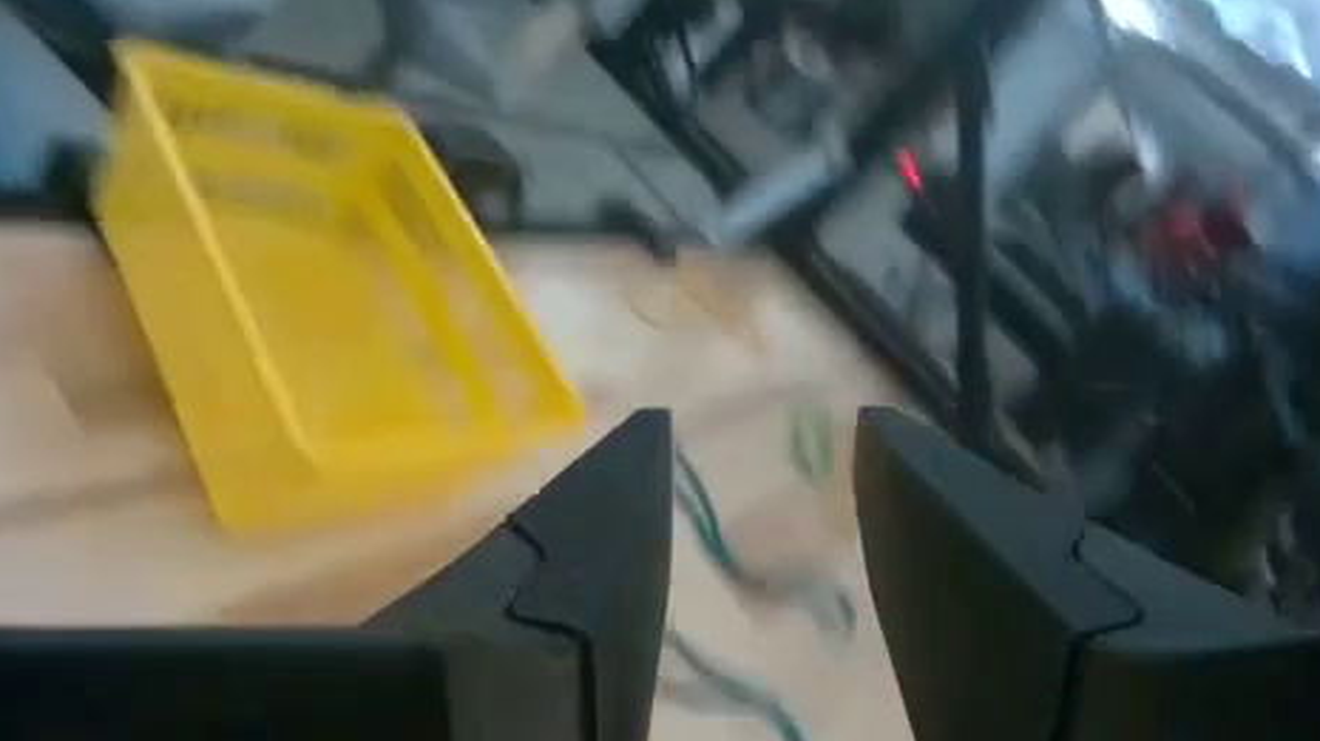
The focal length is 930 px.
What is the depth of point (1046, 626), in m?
0.06
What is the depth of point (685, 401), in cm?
48.8
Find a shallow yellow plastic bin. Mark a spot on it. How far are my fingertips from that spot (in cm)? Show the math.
Where the fingertips would meet: at (768, 442), depth ≈ 10.9 cm
Shallow yellow plastic bin: at (364, 379), depth ≈ 32.9 cm
Ahead = object depth − fingertip depth = 32.9 − 10.9 = 22.0 cm
Right of the fingertips ≈ -12.2 cm
Down from the fingertips ≈ 1.5 cm
Distance = √(ahead² + right² + down²) = √(22.0² + (-12.2)² + 1.5²) = 25.2 cm
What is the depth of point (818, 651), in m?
0.40
